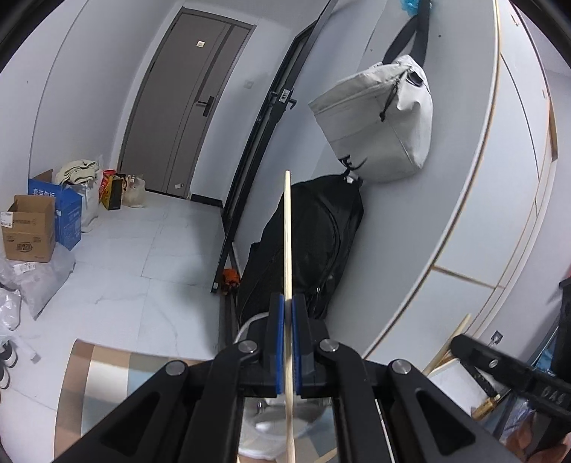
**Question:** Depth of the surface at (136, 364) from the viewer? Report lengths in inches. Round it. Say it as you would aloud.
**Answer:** ten inches

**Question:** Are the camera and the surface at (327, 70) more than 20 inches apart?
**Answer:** yep

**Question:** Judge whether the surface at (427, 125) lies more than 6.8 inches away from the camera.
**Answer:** yep

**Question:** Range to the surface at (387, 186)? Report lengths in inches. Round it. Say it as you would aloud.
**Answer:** eighteen inches

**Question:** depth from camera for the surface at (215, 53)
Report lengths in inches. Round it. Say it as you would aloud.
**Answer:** sixty-eight inches

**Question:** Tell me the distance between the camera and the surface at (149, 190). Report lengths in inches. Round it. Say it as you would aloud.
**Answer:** eighty-two inches

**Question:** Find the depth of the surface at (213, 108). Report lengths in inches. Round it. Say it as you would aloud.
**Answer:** seventy-nine inches

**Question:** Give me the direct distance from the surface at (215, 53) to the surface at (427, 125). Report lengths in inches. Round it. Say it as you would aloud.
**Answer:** ninety-one inches

